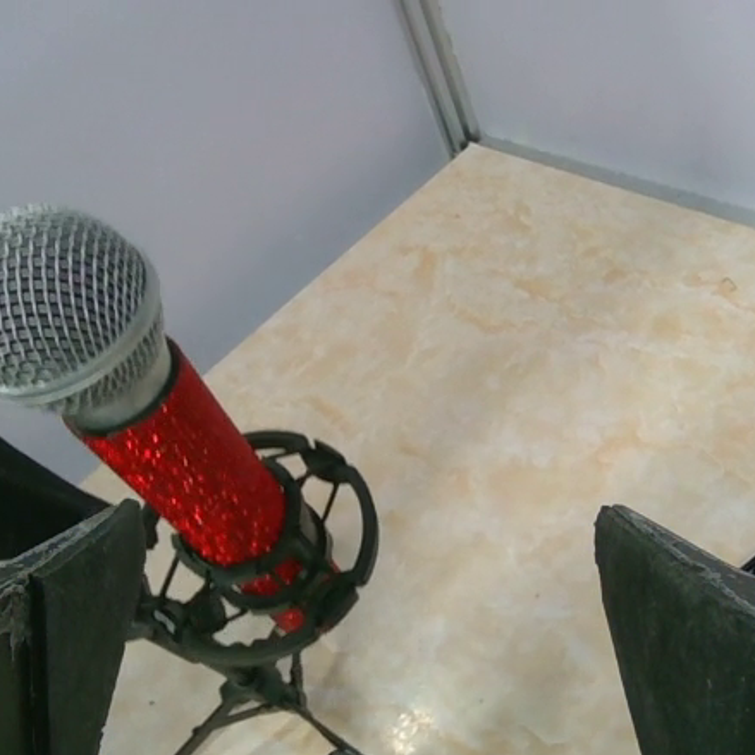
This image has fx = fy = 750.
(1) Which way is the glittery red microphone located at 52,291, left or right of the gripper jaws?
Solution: Left.
